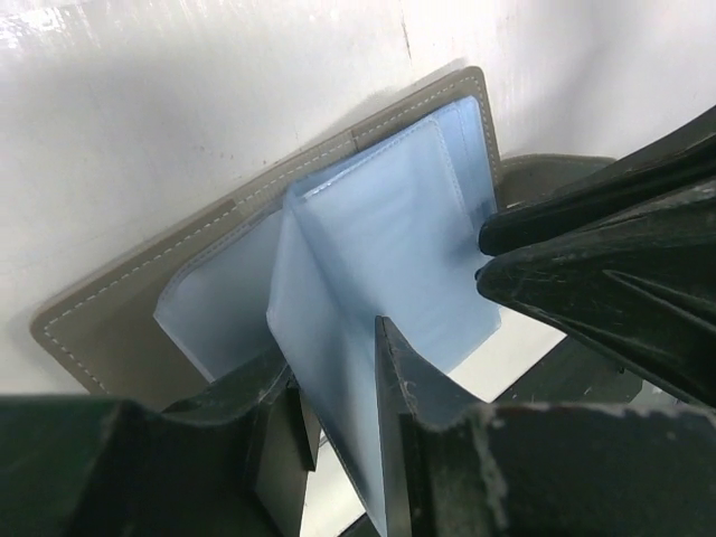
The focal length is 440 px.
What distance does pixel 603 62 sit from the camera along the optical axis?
0.212m

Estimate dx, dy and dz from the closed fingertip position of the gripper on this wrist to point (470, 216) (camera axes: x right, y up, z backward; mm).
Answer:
(45, 37, -15)

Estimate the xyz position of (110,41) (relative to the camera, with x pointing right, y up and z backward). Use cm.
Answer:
(-5.8, 5.3, -9.9)

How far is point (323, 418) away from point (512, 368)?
177 millimetres

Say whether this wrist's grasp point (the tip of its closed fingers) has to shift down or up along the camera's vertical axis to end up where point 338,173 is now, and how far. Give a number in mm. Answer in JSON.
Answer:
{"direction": "up", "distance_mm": 46}

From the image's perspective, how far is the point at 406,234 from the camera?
14.6cm

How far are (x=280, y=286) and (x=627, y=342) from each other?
0.098 meters

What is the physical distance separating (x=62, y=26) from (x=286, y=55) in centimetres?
5.3

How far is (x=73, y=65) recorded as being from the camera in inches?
3.79

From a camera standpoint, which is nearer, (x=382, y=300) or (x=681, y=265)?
(x=681, y=265)

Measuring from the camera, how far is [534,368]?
26.5 centimetres

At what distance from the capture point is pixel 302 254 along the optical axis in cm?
12.1

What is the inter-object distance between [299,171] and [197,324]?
0.180 feet

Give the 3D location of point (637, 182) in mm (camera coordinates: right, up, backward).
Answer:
(86, 28, -135)

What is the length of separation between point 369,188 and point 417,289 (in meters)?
0.041

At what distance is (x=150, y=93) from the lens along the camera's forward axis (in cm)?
10.7

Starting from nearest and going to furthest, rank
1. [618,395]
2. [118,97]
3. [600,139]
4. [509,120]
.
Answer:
1. [118,97]
2. [509,120]
3. [600,139]
4. [618,395]

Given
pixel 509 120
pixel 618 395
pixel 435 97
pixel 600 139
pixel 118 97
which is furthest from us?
pixel 618 395

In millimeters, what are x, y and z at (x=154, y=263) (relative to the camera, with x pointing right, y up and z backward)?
(-56, 3, -118)

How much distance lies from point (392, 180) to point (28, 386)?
0.375 ft

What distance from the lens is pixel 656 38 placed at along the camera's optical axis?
9.19 inches

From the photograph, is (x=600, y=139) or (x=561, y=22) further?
(x=600, y=139)

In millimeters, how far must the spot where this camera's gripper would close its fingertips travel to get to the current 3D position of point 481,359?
108

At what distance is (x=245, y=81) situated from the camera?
119mm

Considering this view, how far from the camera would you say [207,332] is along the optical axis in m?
0.130

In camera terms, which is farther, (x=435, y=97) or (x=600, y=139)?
(x=600, y=139)

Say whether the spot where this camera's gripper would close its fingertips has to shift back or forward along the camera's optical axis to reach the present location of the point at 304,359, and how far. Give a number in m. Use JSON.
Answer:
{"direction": "back", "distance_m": 0.048}
